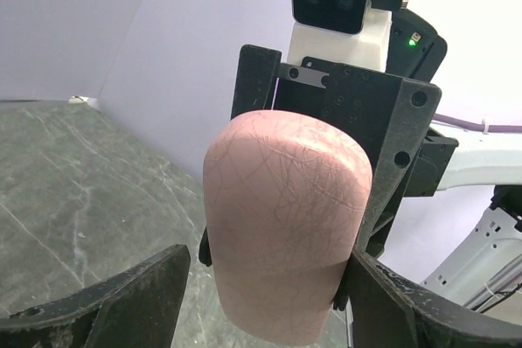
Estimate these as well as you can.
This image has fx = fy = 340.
<question>What depth would a depth sensor at the camera report for the tan-pink oblong case at (288,178)? Answer in a sentence.</question>
<answer>The z-distance from the camera to the tan-pink oblong case at (288,178) is 10.6 cm.</answer>
<question>If I wanted my jaws lined up with the tan-pink oblong case at (288,178), how far would I slide sideways? Answer in a sentence.</question>
<answer>In the left-right direction, the tan-pink oblong case at (288,178) is displaced from the claw by 0.2 cm to the right.</answer>
